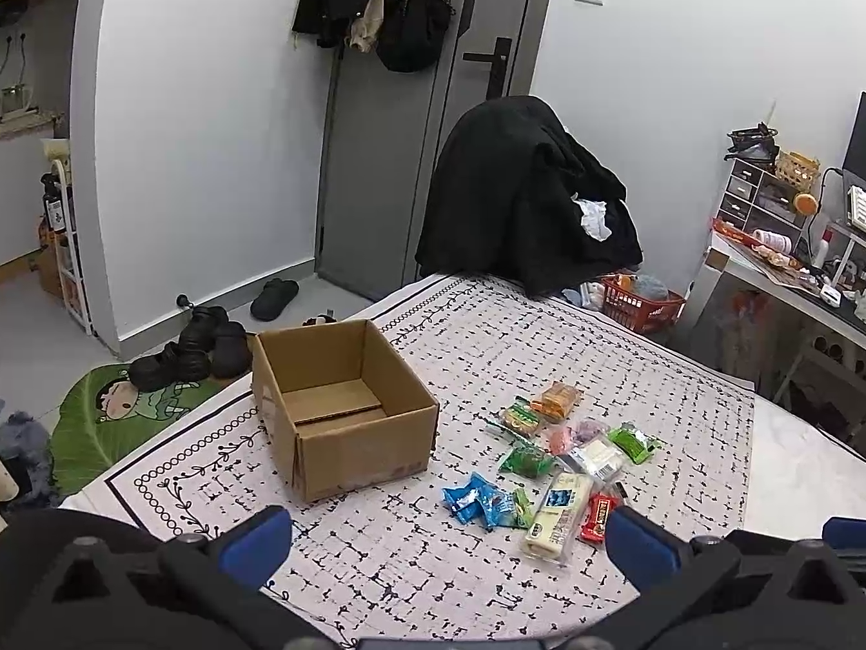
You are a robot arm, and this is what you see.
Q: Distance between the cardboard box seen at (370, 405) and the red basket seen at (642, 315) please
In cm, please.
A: Just about 58.7 centimetres.
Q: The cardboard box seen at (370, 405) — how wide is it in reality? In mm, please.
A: 178 millimetres or so.
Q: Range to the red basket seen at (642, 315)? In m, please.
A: 0.893 metres or so.
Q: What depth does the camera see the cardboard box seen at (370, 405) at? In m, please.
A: It's 0.610 metres away.
